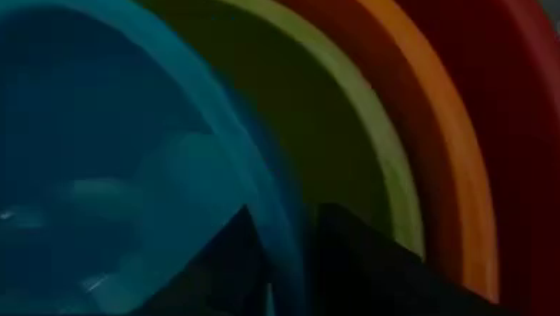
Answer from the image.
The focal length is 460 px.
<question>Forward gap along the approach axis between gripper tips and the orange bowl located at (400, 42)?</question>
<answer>About 2.6 cm.</answer>
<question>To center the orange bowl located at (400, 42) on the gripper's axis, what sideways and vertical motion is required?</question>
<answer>2.6 cm to the right, 3.9 cm up.</answer>
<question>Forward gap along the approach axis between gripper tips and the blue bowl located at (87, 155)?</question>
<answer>About 3.3 cm.</answer>
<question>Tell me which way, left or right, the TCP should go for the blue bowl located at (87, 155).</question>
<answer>Left.</answer>
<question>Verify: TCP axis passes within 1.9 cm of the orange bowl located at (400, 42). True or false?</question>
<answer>False.</answer>
